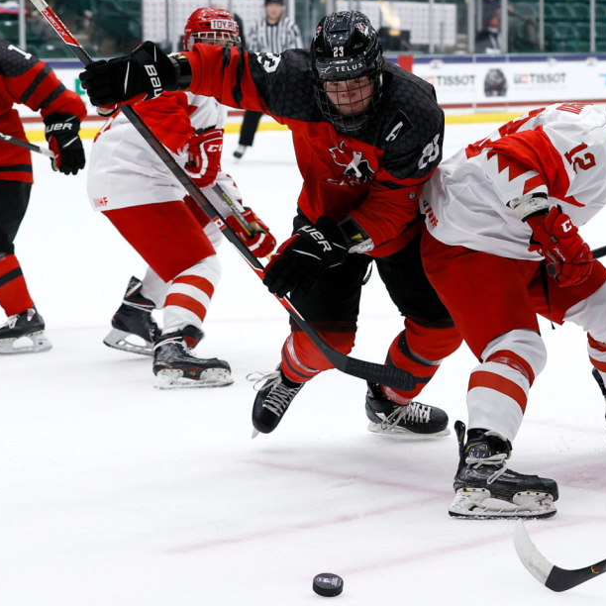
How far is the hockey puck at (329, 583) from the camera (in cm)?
339.1
